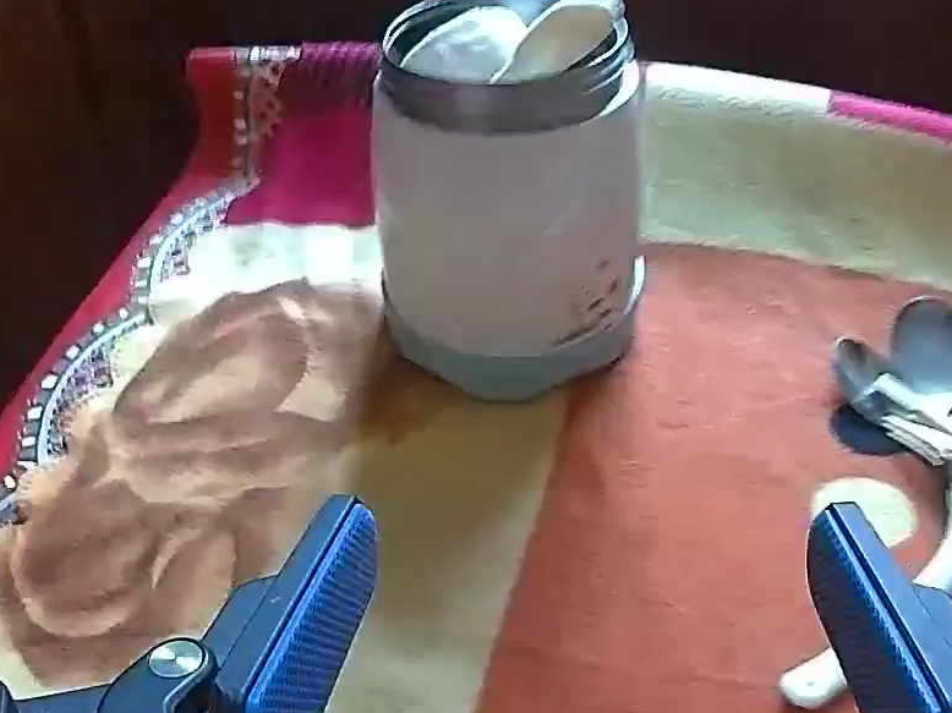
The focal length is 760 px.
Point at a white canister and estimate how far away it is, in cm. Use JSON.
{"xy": [508, 191], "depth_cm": 22.9}
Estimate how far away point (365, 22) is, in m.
1.08
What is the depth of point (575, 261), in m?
0.26
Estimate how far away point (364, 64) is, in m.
0.38
